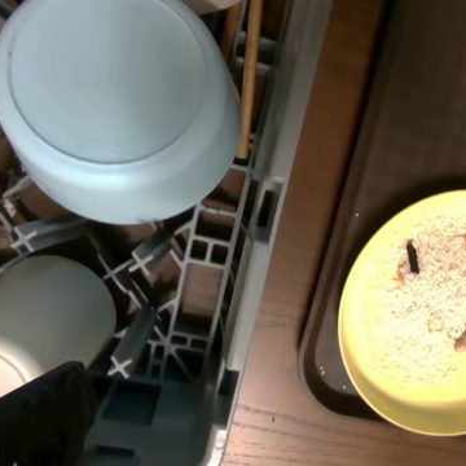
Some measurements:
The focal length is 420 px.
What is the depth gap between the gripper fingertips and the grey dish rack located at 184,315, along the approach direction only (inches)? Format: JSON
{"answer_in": 6.5}
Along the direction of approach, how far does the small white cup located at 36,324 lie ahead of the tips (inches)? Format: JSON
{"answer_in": 3.6}
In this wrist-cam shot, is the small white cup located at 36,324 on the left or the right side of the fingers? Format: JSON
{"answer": "left"}
